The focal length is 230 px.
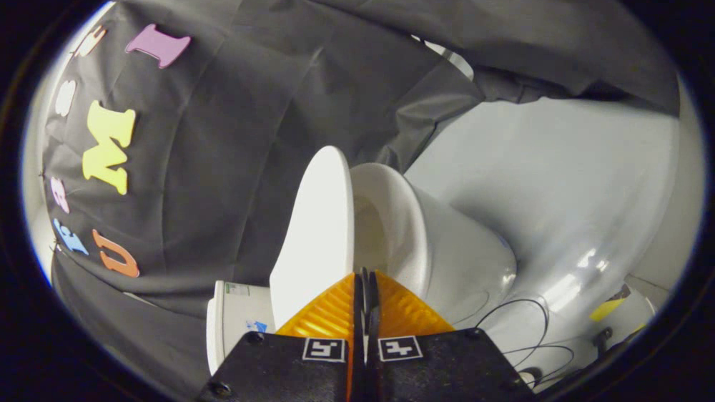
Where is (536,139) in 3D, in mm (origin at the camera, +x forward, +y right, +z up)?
(495, 522, 195)

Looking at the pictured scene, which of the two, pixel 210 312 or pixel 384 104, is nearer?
pixel 210 312

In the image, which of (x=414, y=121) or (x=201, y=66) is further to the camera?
(x=414, y=121)

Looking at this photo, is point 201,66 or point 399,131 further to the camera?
point 399,131

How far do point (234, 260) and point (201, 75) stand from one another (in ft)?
3.188

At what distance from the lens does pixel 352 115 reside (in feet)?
2.980

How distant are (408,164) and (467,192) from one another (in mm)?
446

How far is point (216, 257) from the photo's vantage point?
37.46 inches

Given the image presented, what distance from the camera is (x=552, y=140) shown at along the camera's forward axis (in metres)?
0.441

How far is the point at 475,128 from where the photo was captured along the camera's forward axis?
758mm

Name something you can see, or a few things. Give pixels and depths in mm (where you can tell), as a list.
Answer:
- floor (560, 194): 401 mm
- bowl (453, 244)
- toilet lid (317, 230)
- wall cloth (246, 123): 759 mm

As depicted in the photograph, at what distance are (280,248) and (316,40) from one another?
3.573 feet

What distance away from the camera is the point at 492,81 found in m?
0.579

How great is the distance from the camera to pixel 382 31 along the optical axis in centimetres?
64.3

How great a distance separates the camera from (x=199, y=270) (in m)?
0.930

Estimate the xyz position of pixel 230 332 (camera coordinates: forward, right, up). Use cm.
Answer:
(36.6, -28.3, -34.1)

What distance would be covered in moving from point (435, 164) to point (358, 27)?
2.389ft

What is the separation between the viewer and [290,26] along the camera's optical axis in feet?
1.895
